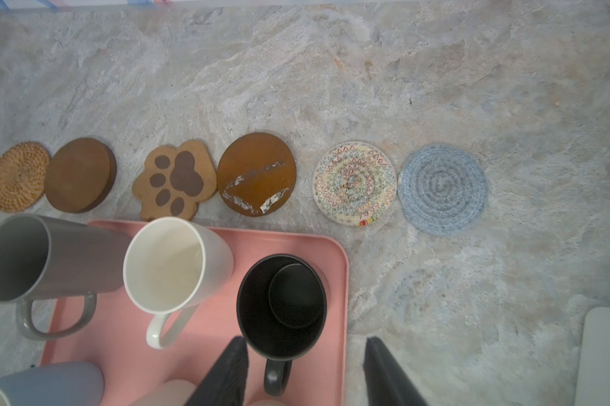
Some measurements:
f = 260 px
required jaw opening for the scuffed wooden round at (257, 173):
0.113 metres.
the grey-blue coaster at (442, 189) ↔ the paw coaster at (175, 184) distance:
0.360 metres.
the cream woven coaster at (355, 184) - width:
0.106 metres.
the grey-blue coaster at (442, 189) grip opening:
0.106 metres.
